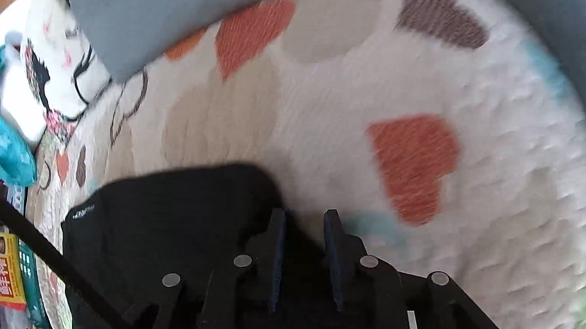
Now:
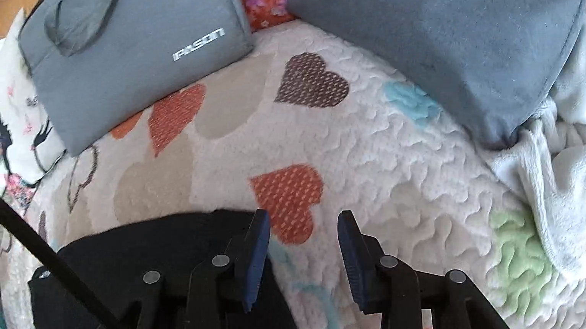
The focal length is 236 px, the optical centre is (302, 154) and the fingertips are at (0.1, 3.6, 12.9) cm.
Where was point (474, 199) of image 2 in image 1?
out of view
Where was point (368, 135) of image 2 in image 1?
[510, 98]
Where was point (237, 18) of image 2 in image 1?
out of view
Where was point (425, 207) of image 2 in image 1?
[551, 206]
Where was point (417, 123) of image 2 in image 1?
[555, 100]
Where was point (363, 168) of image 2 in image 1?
[505, 139]
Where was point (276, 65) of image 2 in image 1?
out of view
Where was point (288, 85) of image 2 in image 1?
[412, 10]
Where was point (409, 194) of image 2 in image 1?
[543, 186]
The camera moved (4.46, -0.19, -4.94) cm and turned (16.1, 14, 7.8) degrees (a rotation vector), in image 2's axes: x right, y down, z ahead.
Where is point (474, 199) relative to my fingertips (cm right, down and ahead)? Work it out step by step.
Match in image 1: out of view, so can't triangulate
Depth by eye ≈ 14.2 cm
Right of the camera ≈ 13.2 cm
Down from the camera ≈ 3.4 cm
Offset = (right, down, depth) - fingertips = (13.2, 3.4, 14.2) - (0.1, 3.6, 12.9) = (13.1, -0.2, 1.3) cm
Would the fingertips close on that exact spot? no
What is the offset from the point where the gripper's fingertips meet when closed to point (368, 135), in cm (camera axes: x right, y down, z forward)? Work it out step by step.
Match in image 1: (510, 98)
Lens distortion: too large to triangulate
Depth by eye ≈ 18.6 cm
Right of the camera ≈ 5.4 cm
Down from the camera ≈ -1.6 cm
Offset = (right, down, depth) - fingertips = (5.4, -1.6, 18.6) - (0.1, 3.6, 12.9) = (5.3, -5.2, 5.7) cm
Would the fingertips close on that exact spot? no
